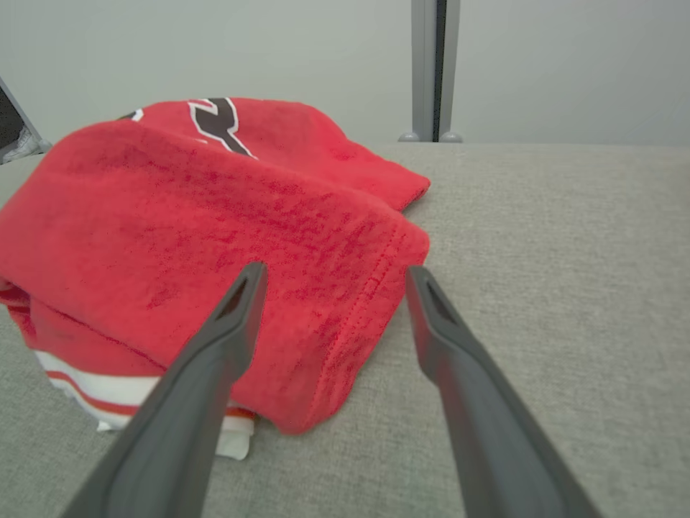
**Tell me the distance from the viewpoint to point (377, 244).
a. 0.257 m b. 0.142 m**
b

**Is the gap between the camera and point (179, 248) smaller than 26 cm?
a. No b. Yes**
b

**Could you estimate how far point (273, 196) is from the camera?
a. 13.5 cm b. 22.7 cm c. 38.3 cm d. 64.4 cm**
a

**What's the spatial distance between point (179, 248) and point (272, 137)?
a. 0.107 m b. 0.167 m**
a

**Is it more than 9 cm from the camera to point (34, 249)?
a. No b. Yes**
b

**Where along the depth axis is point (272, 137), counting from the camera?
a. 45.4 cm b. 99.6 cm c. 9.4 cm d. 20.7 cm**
d

